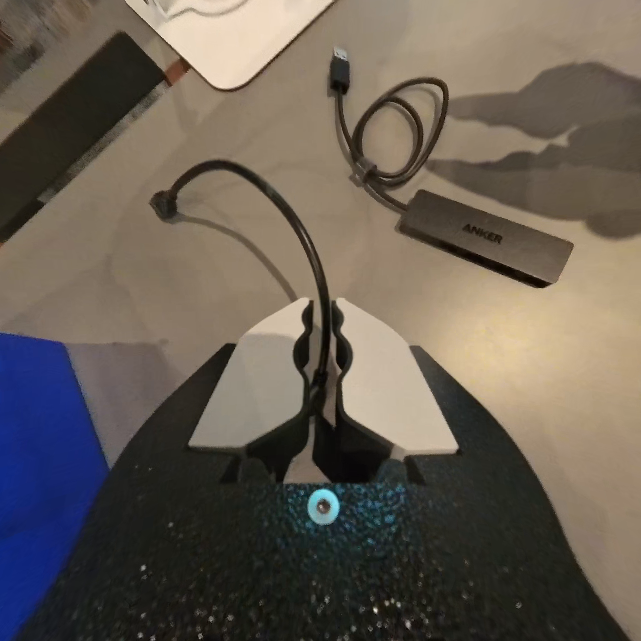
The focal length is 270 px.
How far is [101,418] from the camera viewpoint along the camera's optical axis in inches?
8.97

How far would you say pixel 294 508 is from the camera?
0.162 ft

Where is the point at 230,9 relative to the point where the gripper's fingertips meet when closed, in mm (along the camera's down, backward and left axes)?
(-297, -121, 89)

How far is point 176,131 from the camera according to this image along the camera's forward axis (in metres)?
0.26

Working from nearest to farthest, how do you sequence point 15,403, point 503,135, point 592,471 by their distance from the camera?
point 592,471
point 15,403
point 503,135

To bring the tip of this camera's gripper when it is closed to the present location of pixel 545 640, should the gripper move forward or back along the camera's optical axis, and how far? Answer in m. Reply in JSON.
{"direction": "back", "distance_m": 0.107}

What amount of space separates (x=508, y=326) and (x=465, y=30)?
0.25 metres

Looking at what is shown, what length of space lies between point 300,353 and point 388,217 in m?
0.15

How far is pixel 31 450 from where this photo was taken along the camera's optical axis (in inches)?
6.91

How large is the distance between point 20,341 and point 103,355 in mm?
54

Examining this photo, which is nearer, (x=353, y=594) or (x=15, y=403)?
(x=353, y=594)

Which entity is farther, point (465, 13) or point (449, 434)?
point (465, 13)

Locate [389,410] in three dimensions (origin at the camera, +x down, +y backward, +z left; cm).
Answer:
(2.4, -7.3, -1.9)

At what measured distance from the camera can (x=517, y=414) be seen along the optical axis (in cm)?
17.4

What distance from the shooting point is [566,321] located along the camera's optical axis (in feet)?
0.58

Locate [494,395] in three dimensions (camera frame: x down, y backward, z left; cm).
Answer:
(5.0, -17.8, -11.5)

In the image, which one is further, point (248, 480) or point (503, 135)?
point (503, 135)

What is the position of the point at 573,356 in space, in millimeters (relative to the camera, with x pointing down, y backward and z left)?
(23, -173, -163)

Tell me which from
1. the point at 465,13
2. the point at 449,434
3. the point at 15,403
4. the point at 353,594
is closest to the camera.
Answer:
the point at 353,594

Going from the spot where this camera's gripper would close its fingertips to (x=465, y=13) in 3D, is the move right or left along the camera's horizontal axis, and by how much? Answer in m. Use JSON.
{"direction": "right", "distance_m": 0.120}

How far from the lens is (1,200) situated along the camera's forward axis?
0.949 feet

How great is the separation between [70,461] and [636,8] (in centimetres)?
53.2

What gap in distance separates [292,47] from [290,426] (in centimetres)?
33.8

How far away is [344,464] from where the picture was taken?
7.41 inches

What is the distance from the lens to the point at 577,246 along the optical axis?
0.18 meters

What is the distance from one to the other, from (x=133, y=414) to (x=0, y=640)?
122 millimetres

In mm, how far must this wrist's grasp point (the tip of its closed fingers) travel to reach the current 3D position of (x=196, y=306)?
135
